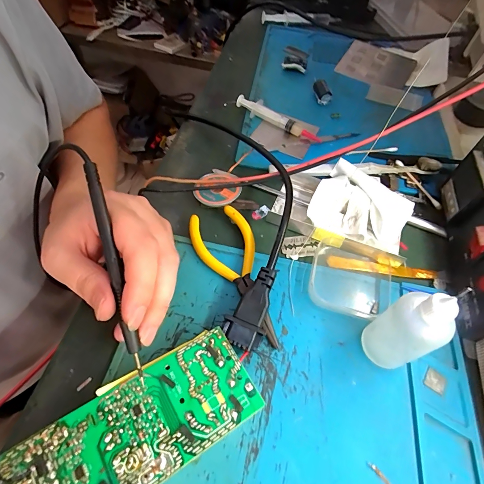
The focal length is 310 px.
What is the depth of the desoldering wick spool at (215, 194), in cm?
30.6
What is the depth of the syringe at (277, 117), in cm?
37.4
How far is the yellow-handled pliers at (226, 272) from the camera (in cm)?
25.7
